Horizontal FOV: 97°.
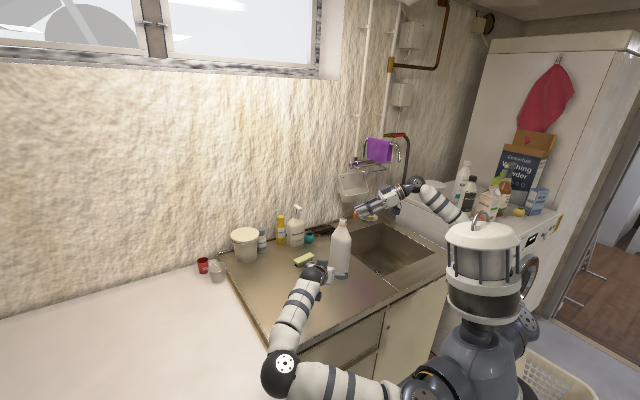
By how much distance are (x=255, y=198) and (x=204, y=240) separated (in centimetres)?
28.7

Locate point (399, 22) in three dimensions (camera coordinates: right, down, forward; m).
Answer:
(0.397, -0.886, 1.410)

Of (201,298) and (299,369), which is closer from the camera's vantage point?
(299,369)

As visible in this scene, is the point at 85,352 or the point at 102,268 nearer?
the point at 85,352

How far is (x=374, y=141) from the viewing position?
1.40 meters

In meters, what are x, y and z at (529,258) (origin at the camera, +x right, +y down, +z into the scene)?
(1.046, 0.292, 1.409)

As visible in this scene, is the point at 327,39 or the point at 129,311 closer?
the point at 129,311

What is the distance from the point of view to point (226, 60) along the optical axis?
1.12 metres

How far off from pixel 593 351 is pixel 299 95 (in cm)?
263.6

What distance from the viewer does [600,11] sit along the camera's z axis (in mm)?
1683

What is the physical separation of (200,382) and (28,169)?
2.637 feet

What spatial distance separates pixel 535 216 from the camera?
4.776 ft

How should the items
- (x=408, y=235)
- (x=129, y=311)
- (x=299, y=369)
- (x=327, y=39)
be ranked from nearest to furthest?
(x=299, y=369) < (x=129, y=311) < (x=327, y=39) < (x=408, y=235)

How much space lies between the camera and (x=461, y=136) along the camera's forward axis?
6.876ft

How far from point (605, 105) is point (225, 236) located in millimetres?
1902

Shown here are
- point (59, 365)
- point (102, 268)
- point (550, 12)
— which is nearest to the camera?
point (59, 365)

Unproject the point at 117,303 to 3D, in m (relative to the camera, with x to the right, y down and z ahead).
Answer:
(-0.728, 0.372, 1.015)

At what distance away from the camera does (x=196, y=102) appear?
1028mm

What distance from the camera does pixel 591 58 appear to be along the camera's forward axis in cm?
132.2

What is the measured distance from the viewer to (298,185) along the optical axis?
1.42 metres

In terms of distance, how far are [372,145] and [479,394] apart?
1060 mm

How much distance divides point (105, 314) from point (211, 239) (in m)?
0.44

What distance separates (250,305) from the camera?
1.02 metres
